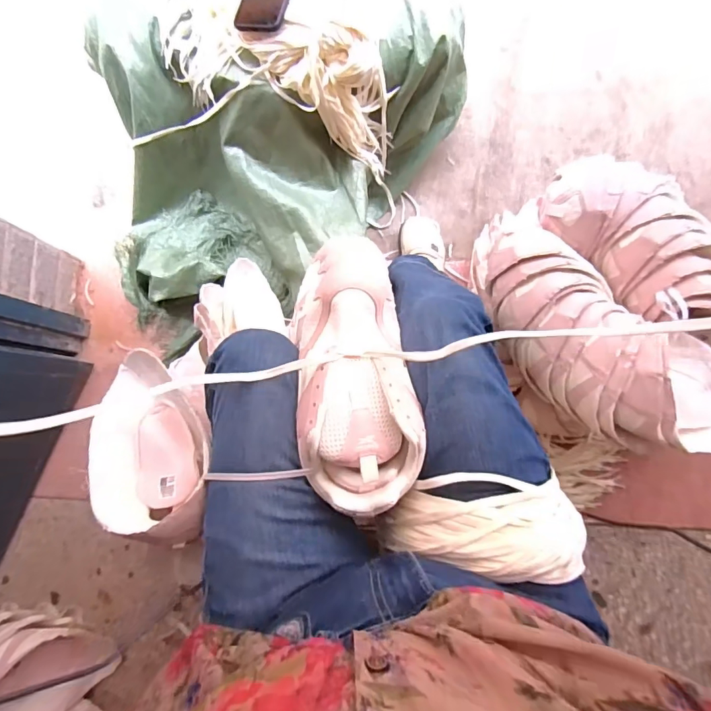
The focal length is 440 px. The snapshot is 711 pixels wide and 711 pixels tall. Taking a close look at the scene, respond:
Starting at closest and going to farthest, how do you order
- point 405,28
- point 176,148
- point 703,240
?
point 703,240, point 405,28, point 176,148

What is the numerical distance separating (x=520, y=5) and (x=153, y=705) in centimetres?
143.9

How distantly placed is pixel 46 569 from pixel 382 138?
1052 mm

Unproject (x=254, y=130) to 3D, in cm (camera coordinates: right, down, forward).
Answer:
(-18.0, -39.9, 75.4)

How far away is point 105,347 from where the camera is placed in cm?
92.8

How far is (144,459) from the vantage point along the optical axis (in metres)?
0.539

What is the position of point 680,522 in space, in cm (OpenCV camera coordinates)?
(60.4, 30.8, 86.9)

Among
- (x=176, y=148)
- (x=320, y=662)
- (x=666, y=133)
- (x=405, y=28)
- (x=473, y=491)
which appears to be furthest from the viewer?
(x=666, y=133)

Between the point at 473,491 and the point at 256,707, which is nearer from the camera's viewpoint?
the point at 256,707

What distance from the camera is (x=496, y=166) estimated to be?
0.974 metres

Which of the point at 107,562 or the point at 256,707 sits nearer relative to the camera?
the point at 256,707

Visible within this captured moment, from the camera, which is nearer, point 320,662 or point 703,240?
point 320,662

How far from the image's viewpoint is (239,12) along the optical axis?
0.666 m

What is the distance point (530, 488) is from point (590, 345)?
0.969 feet

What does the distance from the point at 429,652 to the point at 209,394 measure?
31.8 centimetres

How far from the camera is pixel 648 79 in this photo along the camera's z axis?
1008 mm

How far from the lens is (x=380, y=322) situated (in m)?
0.462

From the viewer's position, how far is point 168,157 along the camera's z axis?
83.9cm

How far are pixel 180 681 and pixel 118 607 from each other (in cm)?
67.1

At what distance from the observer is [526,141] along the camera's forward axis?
98.6 centimetres

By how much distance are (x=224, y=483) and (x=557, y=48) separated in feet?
4.009

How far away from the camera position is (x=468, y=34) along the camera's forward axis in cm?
103.4

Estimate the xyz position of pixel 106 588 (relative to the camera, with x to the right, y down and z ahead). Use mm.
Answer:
(-468, 432, 858)
